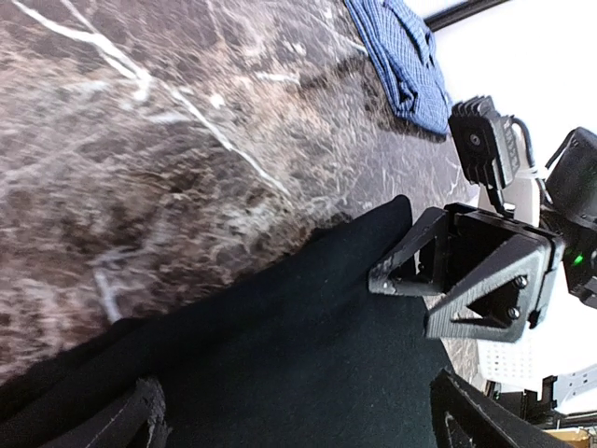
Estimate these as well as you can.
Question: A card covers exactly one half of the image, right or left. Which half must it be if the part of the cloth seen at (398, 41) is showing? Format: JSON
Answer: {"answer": "left"}

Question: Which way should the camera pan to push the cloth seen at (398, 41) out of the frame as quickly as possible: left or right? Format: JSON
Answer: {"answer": "left"}

